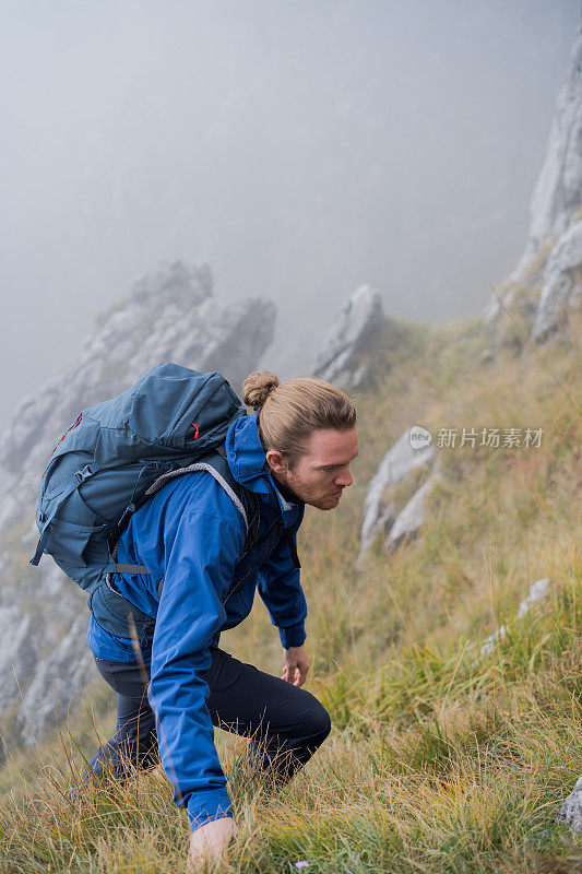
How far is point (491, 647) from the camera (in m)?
2.765
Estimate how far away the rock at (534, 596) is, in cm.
299.3
